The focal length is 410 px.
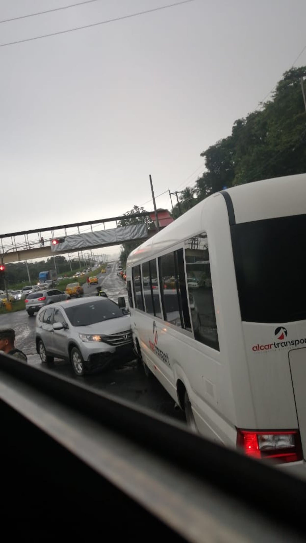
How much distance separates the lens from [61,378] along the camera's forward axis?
145 cm

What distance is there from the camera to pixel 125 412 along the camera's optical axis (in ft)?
3.57

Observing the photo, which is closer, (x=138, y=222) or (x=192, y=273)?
(x=192, y=273)

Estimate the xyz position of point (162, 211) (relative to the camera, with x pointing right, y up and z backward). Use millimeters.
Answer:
(1060, 6870, -46594)

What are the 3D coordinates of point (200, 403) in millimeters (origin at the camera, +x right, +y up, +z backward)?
(463, -1281, -3979)

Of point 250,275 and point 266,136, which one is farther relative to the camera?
point 266,136

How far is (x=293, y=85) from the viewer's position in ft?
151

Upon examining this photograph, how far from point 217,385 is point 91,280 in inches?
2295

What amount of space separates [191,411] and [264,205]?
2606mm

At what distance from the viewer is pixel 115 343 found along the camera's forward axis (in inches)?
364

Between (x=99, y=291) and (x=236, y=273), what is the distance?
49.4ft

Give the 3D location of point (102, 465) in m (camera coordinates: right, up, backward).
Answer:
(-0.11, -0.44, -0.93)

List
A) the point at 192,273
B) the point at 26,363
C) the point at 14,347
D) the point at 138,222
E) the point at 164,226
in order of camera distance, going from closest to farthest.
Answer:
the point at 26,363 → the point at 192,273 → the point at 14,347 → the point at 164,226 → the point at 138,222

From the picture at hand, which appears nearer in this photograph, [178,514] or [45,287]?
[178,514]

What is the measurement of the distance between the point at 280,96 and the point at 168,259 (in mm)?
47363

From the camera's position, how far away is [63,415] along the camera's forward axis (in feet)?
4.10

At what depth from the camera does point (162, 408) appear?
6.52 meters

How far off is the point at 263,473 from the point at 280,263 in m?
2.62

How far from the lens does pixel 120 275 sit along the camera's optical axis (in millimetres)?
65750

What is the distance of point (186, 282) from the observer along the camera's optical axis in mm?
4328

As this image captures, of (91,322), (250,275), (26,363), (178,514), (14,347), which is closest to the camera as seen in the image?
(178,514)

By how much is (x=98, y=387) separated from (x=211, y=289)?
5.29 m

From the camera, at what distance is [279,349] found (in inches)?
121
